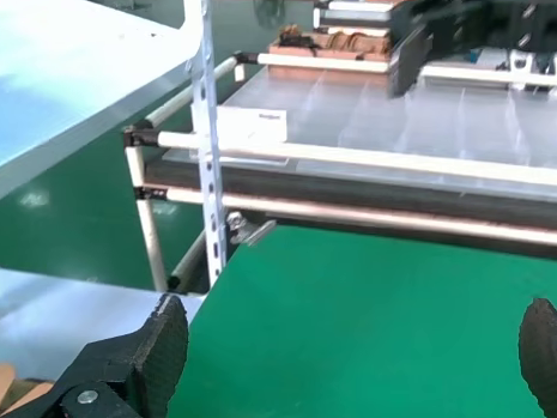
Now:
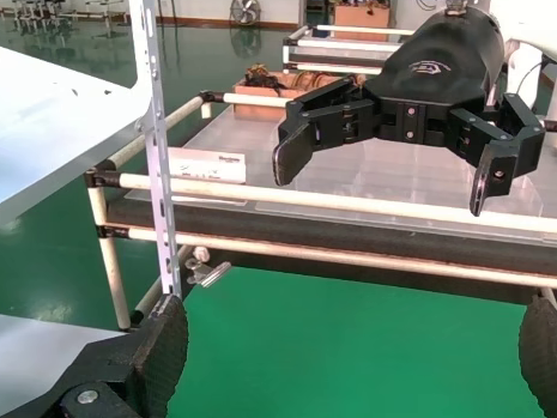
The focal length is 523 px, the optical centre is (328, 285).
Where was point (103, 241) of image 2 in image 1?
[141, 203]
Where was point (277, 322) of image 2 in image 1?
[327, 280]
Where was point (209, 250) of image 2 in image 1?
[245, 215]
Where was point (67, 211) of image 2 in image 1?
[101, 179]
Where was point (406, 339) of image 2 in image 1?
[464, 298]
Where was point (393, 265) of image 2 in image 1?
[441, 226]
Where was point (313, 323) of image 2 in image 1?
[365, 282]
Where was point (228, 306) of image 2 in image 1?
[275, 263]
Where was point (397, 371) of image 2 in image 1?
[456, 331]
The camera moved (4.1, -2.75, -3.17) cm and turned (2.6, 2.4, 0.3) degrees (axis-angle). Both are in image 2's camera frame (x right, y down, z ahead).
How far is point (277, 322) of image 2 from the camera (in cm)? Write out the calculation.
In image 1: (327, 280)
Lens distortion: small
Corrected for the turn = (327, 280) rotated by (-2.6, -2.4, -0.3) degrees = (305, 304)
Disparity in x = 305 − 277 = 28 px
Pixels from centre = 305 − 328 = -23 px
Depth = (focal length × move right − pixels from centre × move ahead) / disparity = (523 × 4.1 − (-23) × (-3.17)) / 28 = (2144.3 − 72.91) / 28 = 2071.39 / 28 = 74.0 cm
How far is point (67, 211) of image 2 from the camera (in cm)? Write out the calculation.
In image 1: (101, 179)
Lens distortion: small
Corrected for the turn = (101, 179) rotated by (-2.6, -2.4, -0.3) degrees = (76, 203)
Disparity in x = 76 − 67 = 9 px, too small to triangulate
Depth ≈ 272.7 cm
